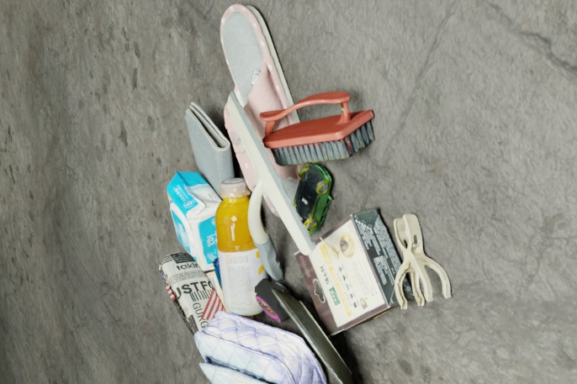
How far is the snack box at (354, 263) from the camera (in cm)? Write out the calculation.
Edges: (335, 228), (374, 317)
Real size ≈ 11.4 cm
Size in pixels = √((374 - 335)² + (317 - 228)²) = 97 px
Focal length ≈ 770 px
Distance from the camera = focal length · real size / size in pixels = 770 · 11.4 / 97 = 90.5 cm
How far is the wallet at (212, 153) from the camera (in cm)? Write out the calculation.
Edges: (196, 104), (220, 193)
Real size ≈ 13.0 cm
Size in pixels = √((220 - 196)² + (193 - 104)²) = 92 px
Distance from the camera = focal length · real size / size in pixels = 770 · 13.0 / 92 = 108.8 cm
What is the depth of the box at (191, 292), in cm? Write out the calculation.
Edges: (166, 255), (207, 323)
Real size ≈ 12.1 cm
Size in pixels = √((207 - 166)² + (323 - 255)²) = 79 px
Distance from the camera = focal length · real size / size in pixels = 770 · 12.1 / 79 = 117.9 cm
